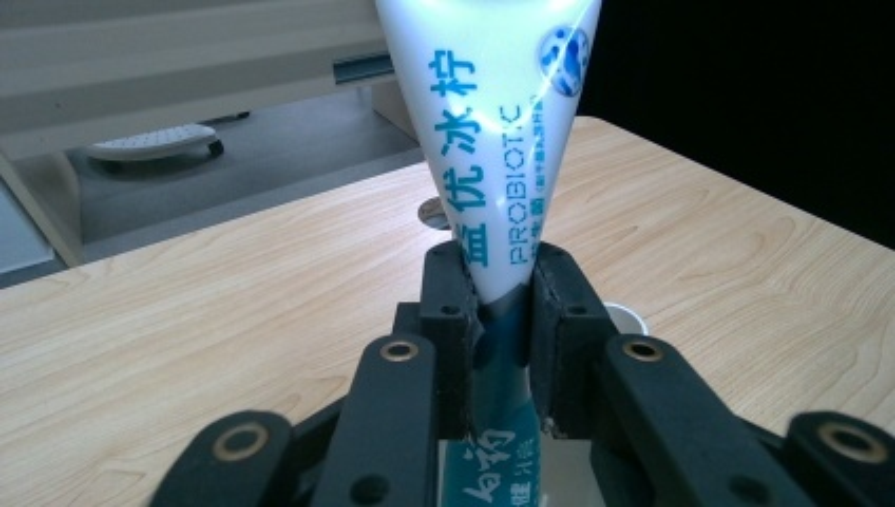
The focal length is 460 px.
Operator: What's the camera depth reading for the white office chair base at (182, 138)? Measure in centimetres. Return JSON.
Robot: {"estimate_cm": 154.1}
